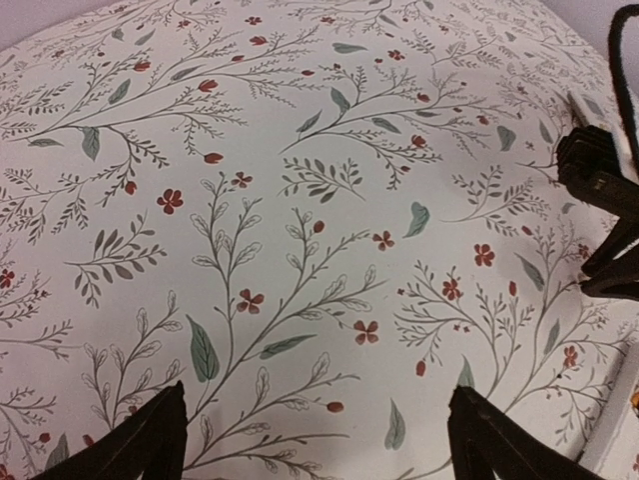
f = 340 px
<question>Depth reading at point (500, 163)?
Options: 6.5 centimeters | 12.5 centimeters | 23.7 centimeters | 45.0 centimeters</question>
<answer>23.7 centimeters</answer>
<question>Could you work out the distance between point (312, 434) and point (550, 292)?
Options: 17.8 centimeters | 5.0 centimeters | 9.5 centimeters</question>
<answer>17.8 centimeters</answer>
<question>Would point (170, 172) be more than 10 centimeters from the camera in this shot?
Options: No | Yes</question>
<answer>Yes</answer>
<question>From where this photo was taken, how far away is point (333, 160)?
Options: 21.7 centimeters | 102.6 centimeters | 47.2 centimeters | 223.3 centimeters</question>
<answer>21.7 centimeters</answer>
